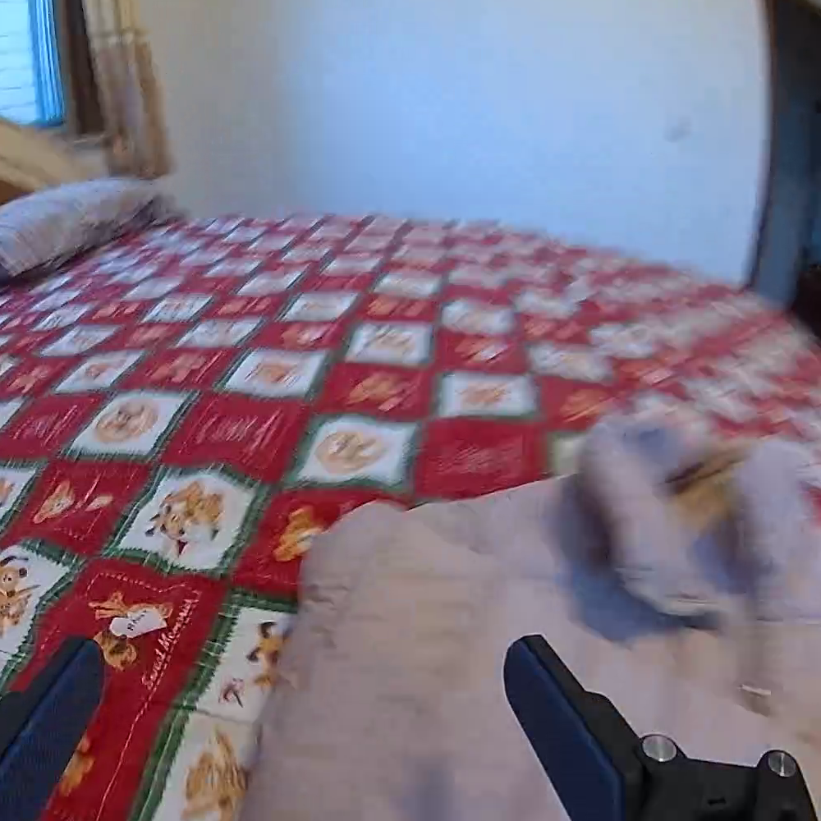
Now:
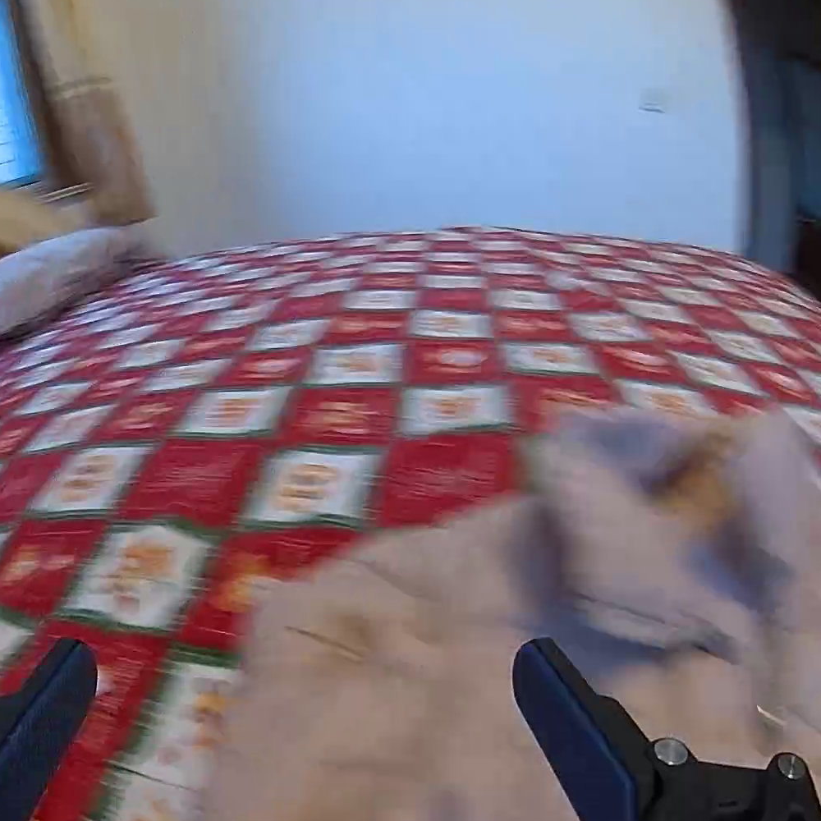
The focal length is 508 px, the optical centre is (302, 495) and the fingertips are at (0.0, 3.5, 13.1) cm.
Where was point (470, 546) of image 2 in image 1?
[513, 519]
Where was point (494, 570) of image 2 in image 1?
[535, 541]
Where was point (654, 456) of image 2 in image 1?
[674, 458]
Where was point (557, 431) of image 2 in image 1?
[580, 427]
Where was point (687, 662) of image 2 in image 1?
[690, 634]
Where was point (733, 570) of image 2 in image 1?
[730, 565]
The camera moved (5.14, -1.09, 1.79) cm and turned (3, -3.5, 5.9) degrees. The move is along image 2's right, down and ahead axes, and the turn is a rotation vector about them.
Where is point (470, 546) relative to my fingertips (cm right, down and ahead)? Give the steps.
Match in image 1: (513, 519)
Lens distortion: too large to triangulate
Depth by eye ≈ 24.3 cm
Right of the camera ≈ 8.4 cm
Down from the camera ≈ 2.5 cm
From the fingertips = (right, down, depth) − fingertips = (8.4, 2.5, 24.3) − (0.0, 3.5, 13.1) = (8.4, -1.0, 11.2) cm
Would the fingertips close on that exact spot? no
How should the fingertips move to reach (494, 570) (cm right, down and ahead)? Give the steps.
Match in image 1: (535, 541)
Lens distortion: too large to triangulate
Depth by eye ≈ 22.7 cm
Right of the camera ≈ 9.1 cm
Down from the camera ≈ 3.5 cm
From the fingertips = (right, down, depth) − fingertips = (9.1, 3.5, 22.7) − (0.0, 3.5, 13.1) = (9.1, 0.0, 9.6) cm
Would the fingertips close on that exact spot? no
